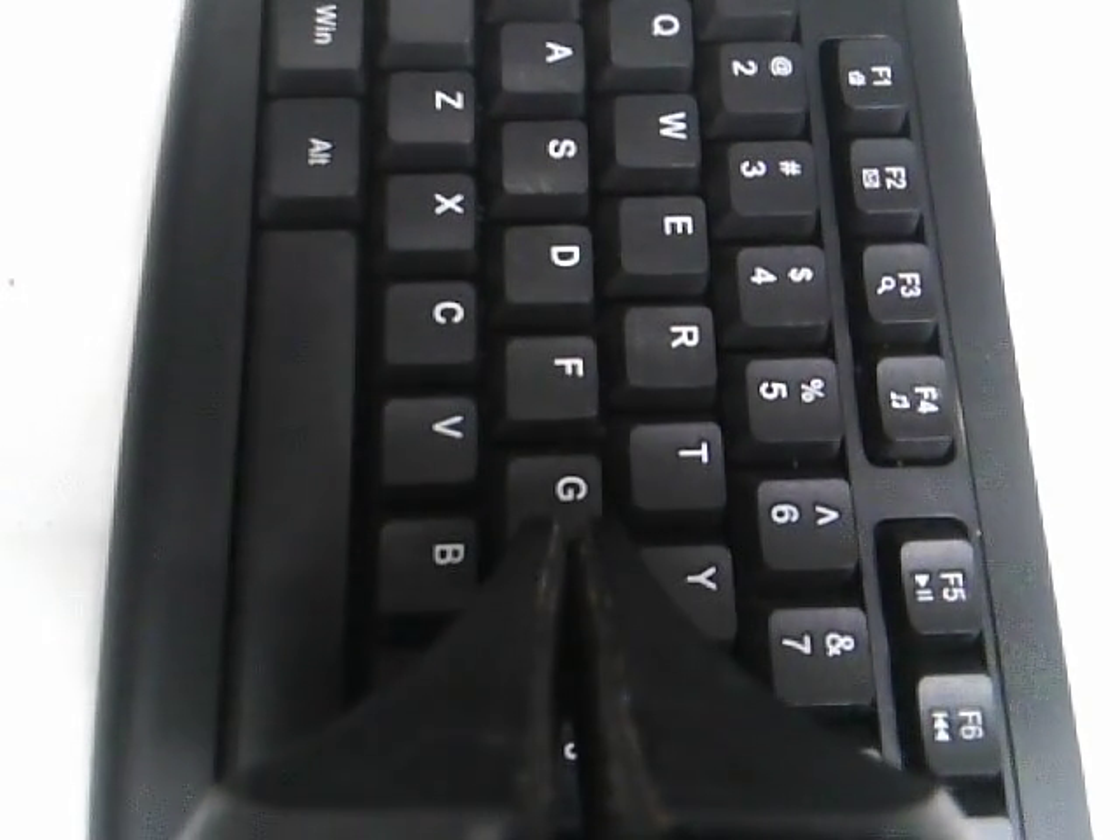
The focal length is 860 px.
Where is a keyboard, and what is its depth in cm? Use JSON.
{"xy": [648, 263], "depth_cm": 14.1}
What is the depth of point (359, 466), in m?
0.13
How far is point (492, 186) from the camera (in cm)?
14.5
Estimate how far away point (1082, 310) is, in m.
0.17
